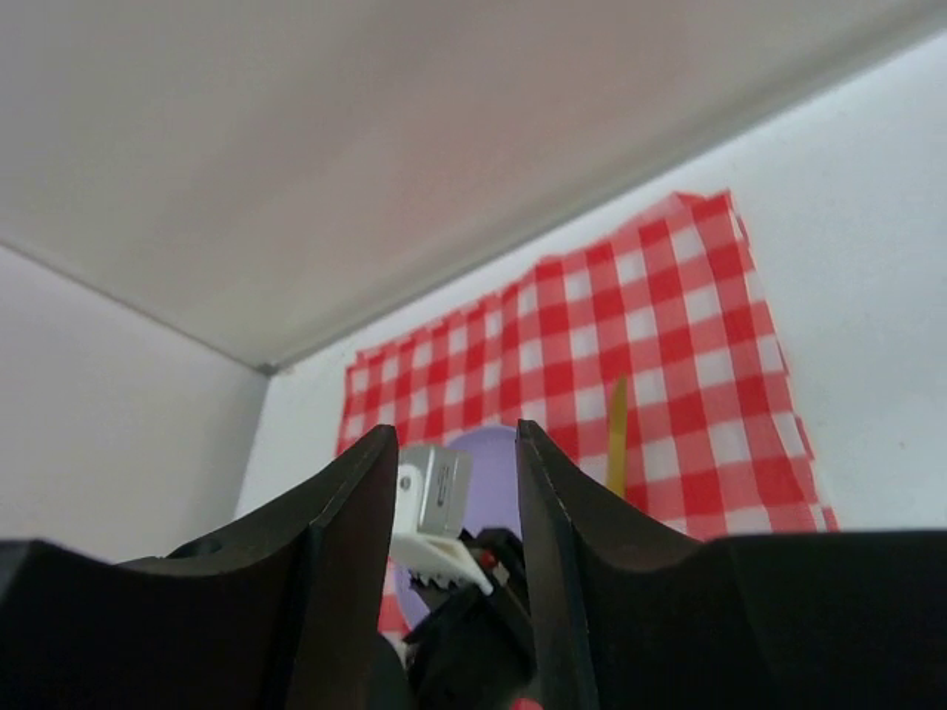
from the camera's view, the cloth at 697,342 is, relative to the plate at 497,472, on the right.
The vertical direction in the picture that takes the plate at 497,472 to the cloth at 697,342 is up.
In the image, the sideways direction away from the blade at 616,429 for the gripper is left.
